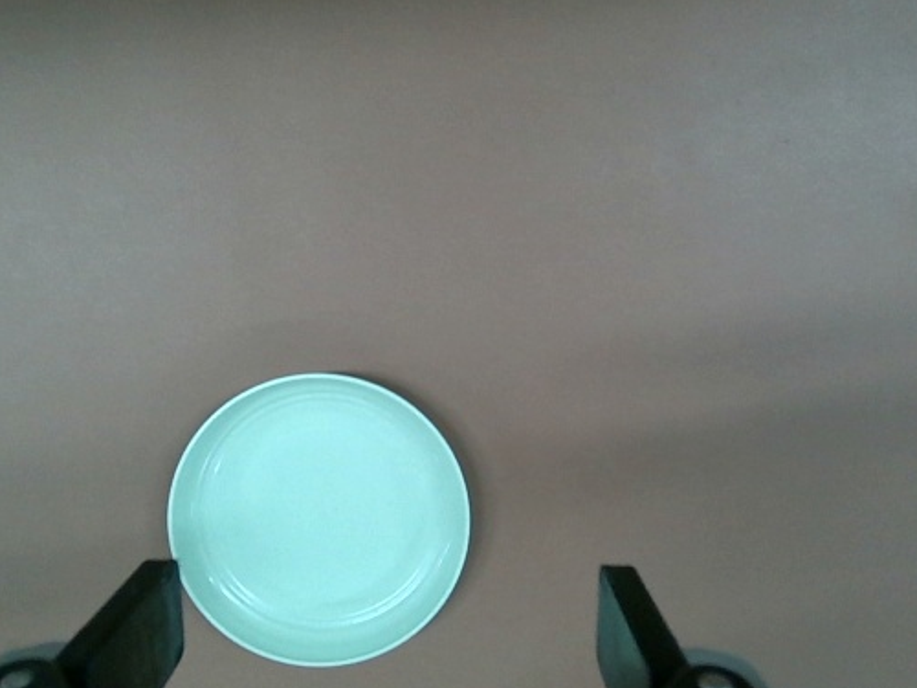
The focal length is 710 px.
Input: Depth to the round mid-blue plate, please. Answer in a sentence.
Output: I'd estimate 48.8 cm.
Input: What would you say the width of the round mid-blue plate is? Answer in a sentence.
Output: My estimate is 19.8 cm.
